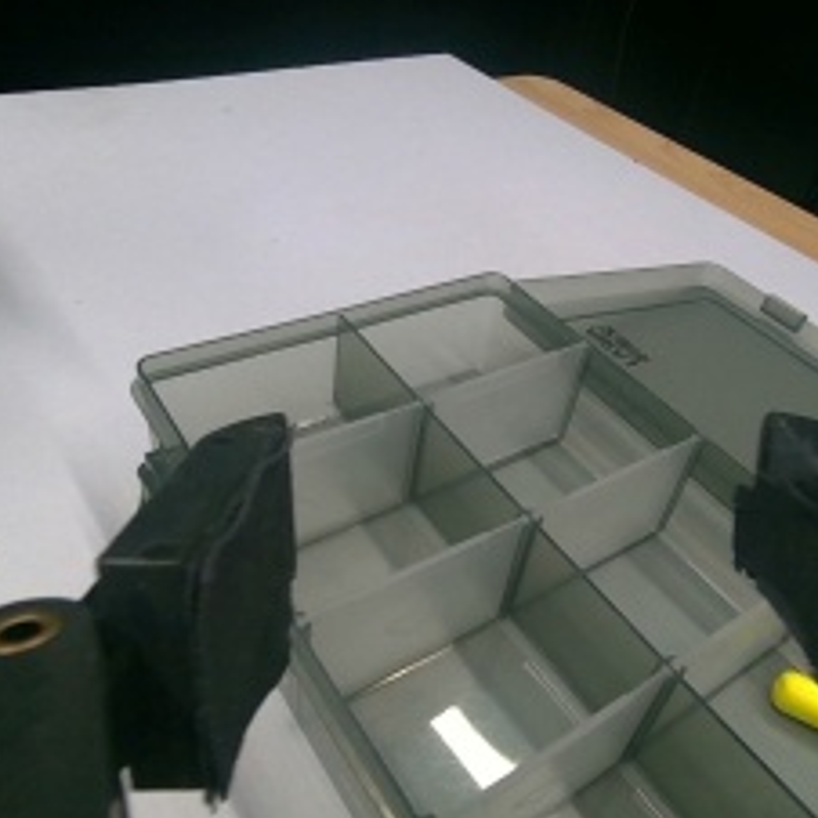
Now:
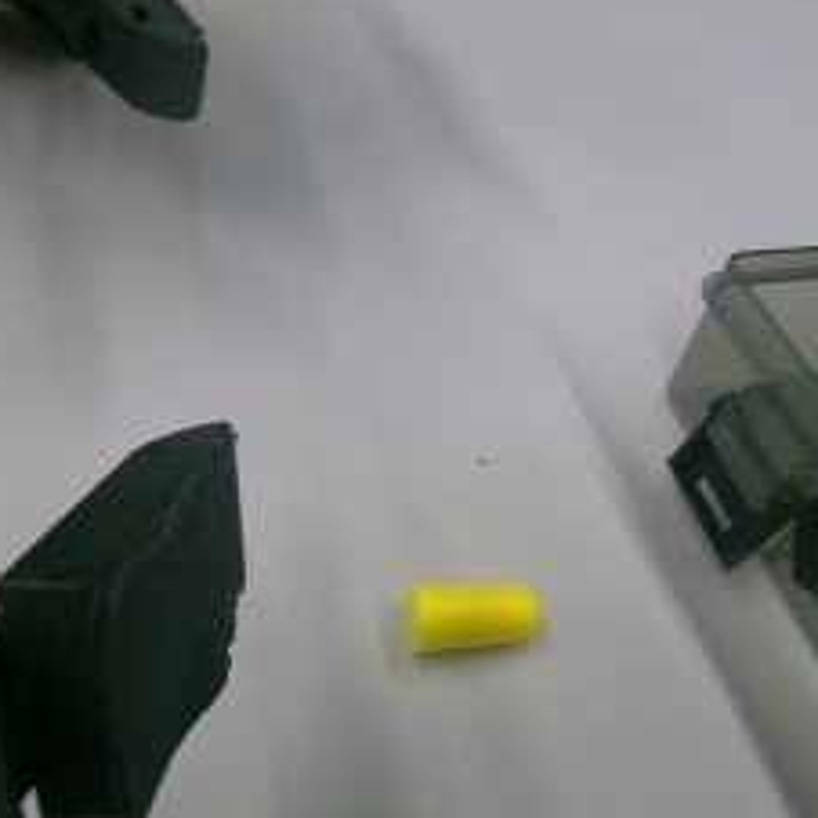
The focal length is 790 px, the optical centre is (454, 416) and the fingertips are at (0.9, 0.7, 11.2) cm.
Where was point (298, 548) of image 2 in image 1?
out of view
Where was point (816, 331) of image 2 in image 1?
[235, 403]
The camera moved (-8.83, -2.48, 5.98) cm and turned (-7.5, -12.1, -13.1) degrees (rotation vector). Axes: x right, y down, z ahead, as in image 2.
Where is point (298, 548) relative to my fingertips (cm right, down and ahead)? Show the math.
Same point in image 1: out of view, so can't triangulate
Depth ~ 15.6 cm
Right of the camera = (x - centre x) * depth / focal length = (298 - 454) * 15.6 / 790 = -3.1 cm
Down from the camera = (y - centre y) * depth / focal length = (548 - 416) * 15.6 / 790 = 2.6 cm
From the fingertips = (right, down, depth) - fingertips = (-3.1, 2.6, 15.6) - (0.9, 0.7, 11.2) = (-4.0, 1.9, 4.4) cm
Would closing now pinch that exact spot? no
